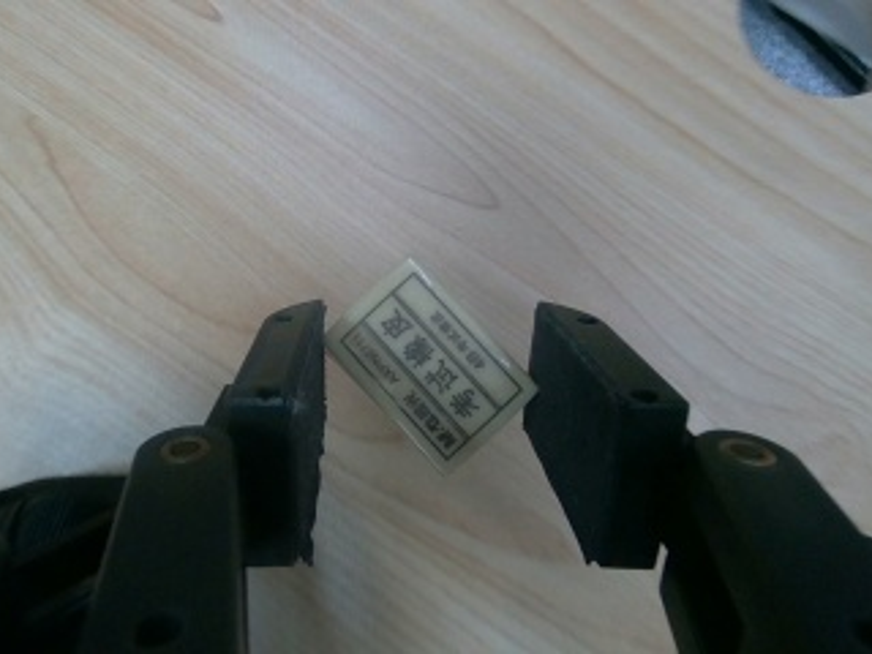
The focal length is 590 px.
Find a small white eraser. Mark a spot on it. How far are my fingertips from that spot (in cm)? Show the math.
Where the fingertips would meet: at (416, 361), depth ≈ 11.2 cm
Small white eraser: at (407, 344), depth ≈ 10.5 cm
Ahead = object depth - fingertip depth = 10.5 - 11.2 = -0.7 cm
Right of the fingertips ≈ -0.2 cm
Down from the fingertips ≈ -0.3 cm
Distance = sqrt(ahead^2 + right^2 + down^2) = sqrt((-0.7)^2 + (-0.2)^2 + (-0.3)^2) = 0.8 cm
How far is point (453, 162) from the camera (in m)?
0.164
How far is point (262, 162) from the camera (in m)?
0.166
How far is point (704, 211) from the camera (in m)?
0.159
